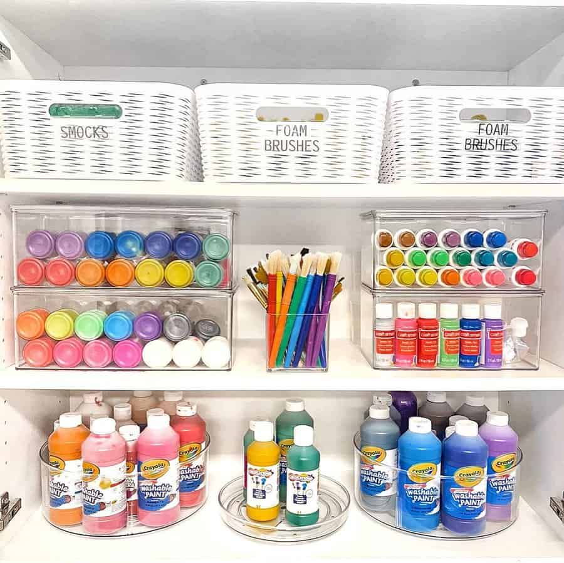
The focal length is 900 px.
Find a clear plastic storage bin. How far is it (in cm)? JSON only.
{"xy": [123, 247], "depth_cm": 149.0}
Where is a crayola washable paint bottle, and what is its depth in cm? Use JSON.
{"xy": [103, 478], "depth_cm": 146.2}
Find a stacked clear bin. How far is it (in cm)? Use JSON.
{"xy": [123, 288], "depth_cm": 148.7}
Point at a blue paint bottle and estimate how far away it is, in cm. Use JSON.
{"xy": [464, 480], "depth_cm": 148.4}
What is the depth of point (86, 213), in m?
1.504
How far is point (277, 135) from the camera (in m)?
1.405
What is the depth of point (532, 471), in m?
1.607
